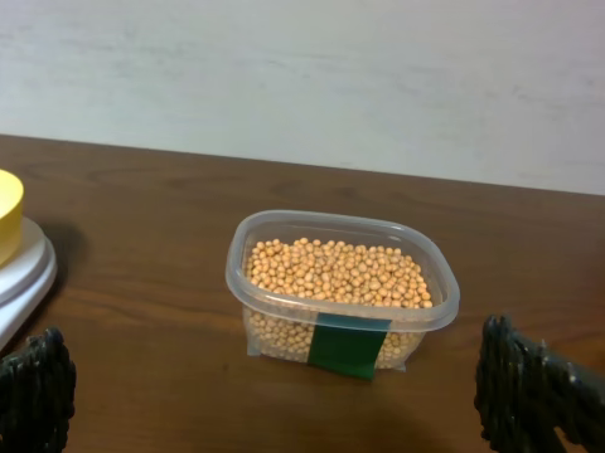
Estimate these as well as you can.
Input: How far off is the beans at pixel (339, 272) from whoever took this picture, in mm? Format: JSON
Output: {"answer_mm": 312}
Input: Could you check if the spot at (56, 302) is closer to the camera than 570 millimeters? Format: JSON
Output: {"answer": true}
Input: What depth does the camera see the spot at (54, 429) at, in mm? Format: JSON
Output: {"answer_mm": 85}
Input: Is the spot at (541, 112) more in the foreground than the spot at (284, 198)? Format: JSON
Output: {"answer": false}
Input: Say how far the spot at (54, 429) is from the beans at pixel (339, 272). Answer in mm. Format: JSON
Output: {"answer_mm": 242}
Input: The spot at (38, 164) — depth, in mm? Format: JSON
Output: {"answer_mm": 521}
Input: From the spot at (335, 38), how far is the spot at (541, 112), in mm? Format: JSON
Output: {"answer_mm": 321}
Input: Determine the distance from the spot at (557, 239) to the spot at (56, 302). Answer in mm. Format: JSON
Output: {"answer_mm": 570}
